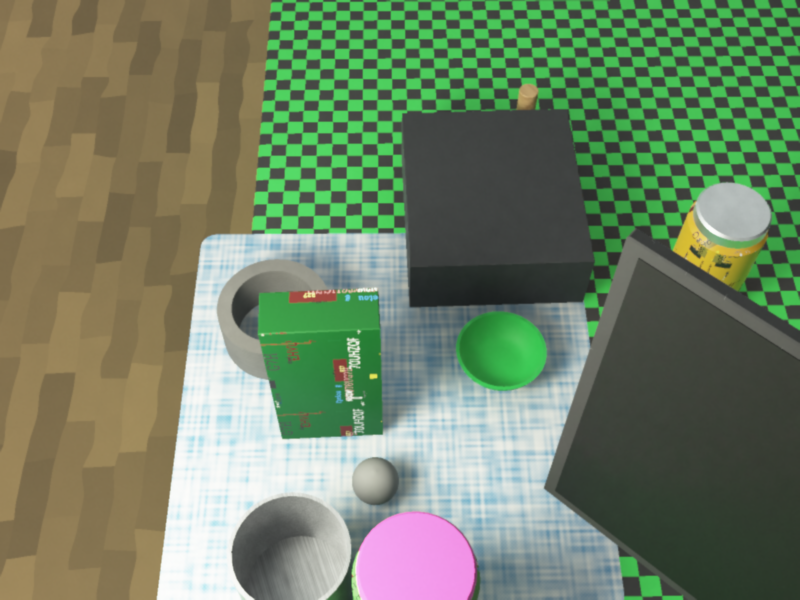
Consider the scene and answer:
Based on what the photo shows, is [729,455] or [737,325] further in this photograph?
[729,455]

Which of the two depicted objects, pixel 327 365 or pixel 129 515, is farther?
pixel 129 515

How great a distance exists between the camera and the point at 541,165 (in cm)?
94.7

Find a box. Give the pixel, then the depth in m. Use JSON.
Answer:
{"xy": [493, 209], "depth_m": 0.917}

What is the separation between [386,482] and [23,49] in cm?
177.7

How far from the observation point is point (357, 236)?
985 mm

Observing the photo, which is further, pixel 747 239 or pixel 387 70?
pixel 387 70

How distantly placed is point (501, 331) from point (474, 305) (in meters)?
0.04

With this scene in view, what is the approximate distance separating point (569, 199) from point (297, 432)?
1.099 ft

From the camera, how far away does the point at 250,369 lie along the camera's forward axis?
887 mm

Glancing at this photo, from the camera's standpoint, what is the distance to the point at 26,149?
2.03 meters

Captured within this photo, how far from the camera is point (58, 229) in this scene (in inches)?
75.62

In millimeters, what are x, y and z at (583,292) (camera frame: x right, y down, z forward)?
(175, -7, 927)

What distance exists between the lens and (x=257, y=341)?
86.2 cm

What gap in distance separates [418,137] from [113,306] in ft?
3.40

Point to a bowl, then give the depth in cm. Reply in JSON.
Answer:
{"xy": [501, 351], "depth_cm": 90.8}

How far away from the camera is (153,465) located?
1.65 m

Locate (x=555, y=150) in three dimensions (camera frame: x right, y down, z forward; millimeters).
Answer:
(153, -147, 957)

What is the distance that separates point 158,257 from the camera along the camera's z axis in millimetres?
1885
